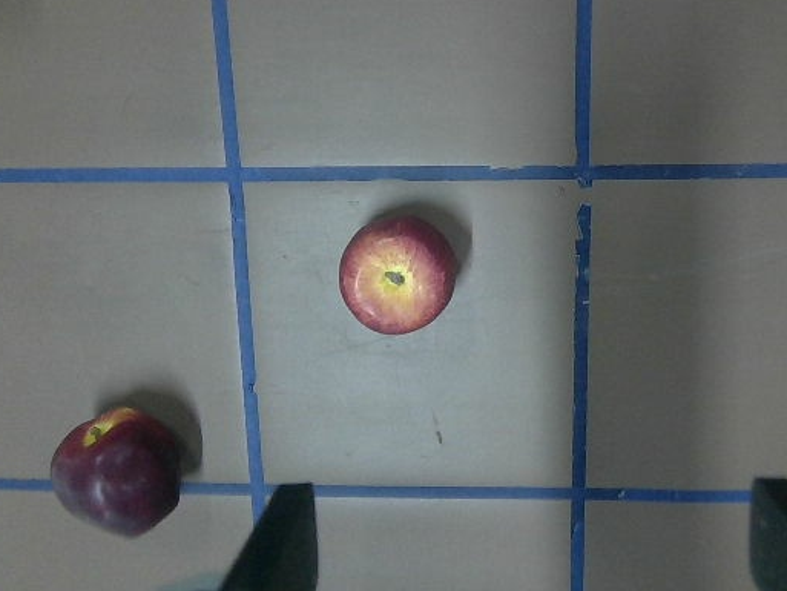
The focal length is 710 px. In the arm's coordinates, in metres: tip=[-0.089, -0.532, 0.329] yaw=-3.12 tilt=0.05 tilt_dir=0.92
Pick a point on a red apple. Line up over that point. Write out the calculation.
Red apple: pixel (117, 472)
Spot straight below the gripper: (511, 244)
Error right in the image: about -0.262 m
Error up in the image: about -0.138 m
Image right, in the arm's axes = (cos(yaw), sin(yaw)) = (cos(-3.12), sin(-3.12)) = (-1.000, -0.022)
Image up, in the arm's axes = (-sin(yaw), cos(yaw)) = (0.022, -1.000)
Move = error right * image right + error up * image up = -0.262 * (-1.000, -0.022) + (-0.138) * (0.022, -1.000) = (0.259, 0.144) m
Goal = tip + move = (-0.089, -0.532) + (0.259, 0.144) = (0.170, -0.388) m
Distance to move = sqrt(0.259^2 + 0.144^2) = 0.296 m
Lined up already (within 0.02 m)? 0.296 >= 0.02, so no
